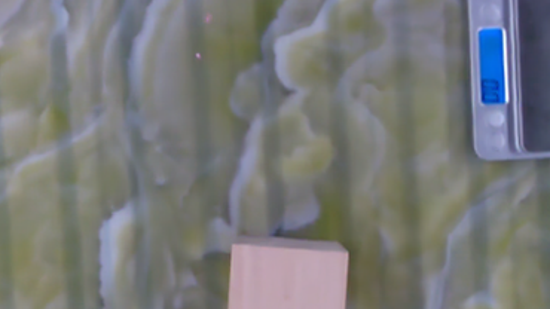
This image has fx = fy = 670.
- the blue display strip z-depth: 39 cm
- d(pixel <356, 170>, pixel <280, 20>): 10 cm
